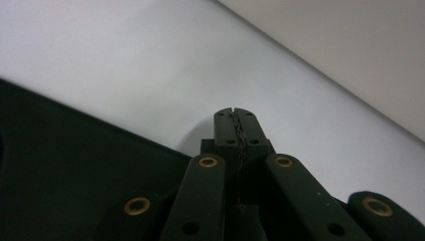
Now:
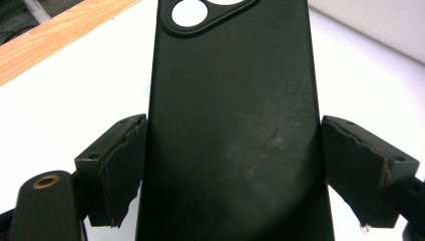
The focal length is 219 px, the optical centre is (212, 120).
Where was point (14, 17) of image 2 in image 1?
out of view
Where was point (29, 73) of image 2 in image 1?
out of view
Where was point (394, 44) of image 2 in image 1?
[366, 99]
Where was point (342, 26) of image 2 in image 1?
[285, 56]
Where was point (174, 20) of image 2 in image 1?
out of view
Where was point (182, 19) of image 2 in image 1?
out of view
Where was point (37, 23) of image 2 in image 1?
out of view
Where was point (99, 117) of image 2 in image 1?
out of view
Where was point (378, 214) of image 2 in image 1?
on the gripper
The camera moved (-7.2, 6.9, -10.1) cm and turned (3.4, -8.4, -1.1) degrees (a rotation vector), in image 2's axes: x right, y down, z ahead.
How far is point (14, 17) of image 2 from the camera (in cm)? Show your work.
Match in image 1: out of view, so can't triangulate
Estimated depth ≈ 127.9 cm
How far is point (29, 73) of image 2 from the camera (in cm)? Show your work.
Match in image 1: out of view, so can't triangulate
Estimated depth ≈ 22.5 cm
